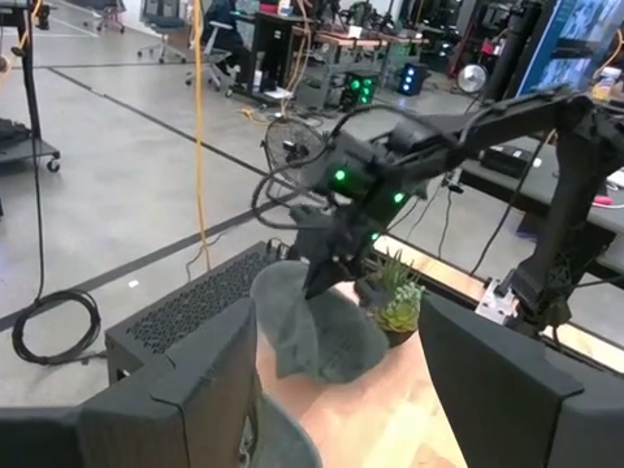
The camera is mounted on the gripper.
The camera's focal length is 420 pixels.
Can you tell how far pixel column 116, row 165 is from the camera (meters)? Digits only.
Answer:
3.02
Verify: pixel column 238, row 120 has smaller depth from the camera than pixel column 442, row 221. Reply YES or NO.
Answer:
NO
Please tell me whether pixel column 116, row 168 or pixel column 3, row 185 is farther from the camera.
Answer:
pixel column 116, row 168
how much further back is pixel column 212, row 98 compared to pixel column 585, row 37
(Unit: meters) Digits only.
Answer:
3.87
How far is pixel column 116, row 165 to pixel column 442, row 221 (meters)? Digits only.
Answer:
2.50
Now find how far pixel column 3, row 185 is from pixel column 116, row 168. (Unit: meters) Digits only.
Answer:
0.71
